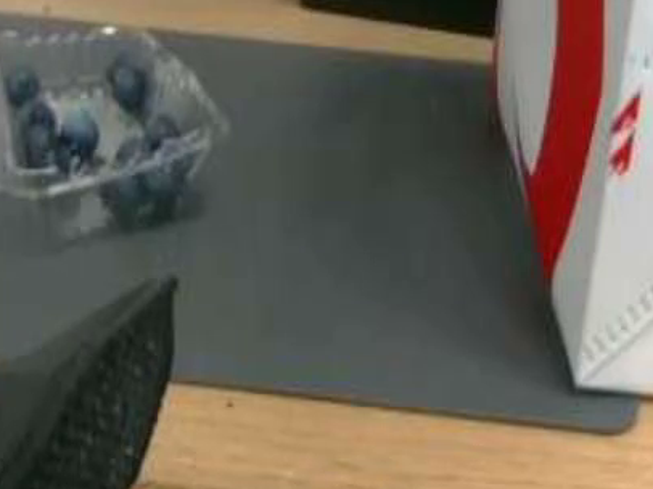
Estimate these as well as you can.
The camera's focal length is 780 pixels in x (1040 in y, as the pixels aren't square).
(1) Can you estimate how far the point at <74, 205> is from the point at <314, 465>? In cm, please. Return JSON.
Solution: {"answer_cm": 17.3}
(2) Length of the straight line joining the point at <198, 328> and the point at <317, 356>? In cm, please. Return JSON.
Solution: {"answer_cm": 5.1}
(3) How far away from the viewer does the point at <393, 295> sit? In cm, please. Return JSON.
Solution: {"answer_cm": 33.6}
(4) What's the range from the camera to the point at <317, 356>? In cm, please. Return JSON.
Solution: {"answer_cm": 29.8}
